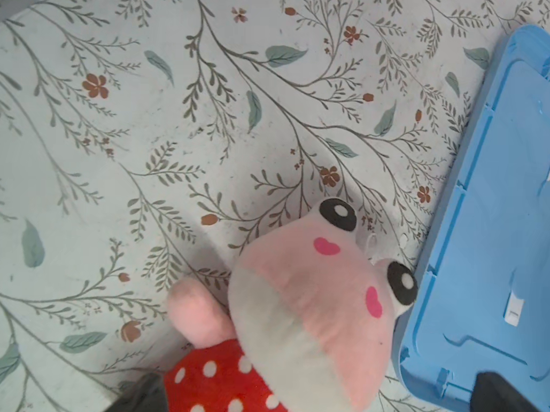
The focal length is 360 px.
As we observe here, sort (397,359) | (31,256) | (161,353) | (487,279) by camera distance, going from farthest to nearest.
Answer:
1. (487,279)
2. (397,359)
3. (161,353)
4. (31,256)

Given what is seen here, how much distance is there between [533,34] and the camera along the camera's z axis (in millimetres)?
305

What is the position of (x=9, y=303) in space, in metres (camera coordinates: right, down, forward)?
(-0.147, 0.051, 0.228)

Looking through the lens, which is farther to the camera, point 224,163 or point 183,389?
point 224,163

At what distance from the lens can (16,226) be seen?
22.7 centimetres

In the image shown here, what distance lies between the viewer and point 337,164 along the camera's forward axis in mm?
274

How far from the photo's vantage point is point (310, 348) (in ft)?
0.618

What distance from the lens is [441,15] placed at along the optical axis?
0.959ft

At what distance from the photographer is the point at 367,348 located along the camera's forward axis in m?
0.191

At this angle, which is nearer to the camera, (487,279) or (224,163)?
(224,163)

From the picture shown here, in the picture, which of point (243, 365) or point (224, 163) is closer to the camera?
point (243, 365)

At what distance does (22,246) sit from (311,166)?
0.181 metres

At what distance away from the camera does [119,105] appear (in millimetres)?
236

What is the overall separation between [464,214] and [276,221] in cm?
17.2

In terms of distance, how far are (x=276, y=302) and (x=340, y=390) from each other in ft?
0.185

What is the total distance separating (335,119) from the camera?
27.2cm

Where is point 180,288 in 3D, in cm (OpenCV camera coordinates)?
(-5.2, 4.3, 21.5)

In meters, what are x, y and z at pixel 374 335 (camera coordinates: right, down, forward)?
(0.055, 0.066, 0.193)

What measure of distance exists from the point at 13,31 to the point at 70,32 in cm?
2.8

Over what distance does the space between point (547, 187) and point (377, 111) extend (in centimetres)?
20.2

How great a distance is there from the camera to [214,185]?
0.828 ft

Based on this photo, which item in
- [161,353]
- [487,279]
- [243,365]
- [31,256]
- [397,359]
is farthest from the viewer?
[487,279]

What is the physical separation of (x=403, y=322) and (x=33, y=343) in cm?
24.8
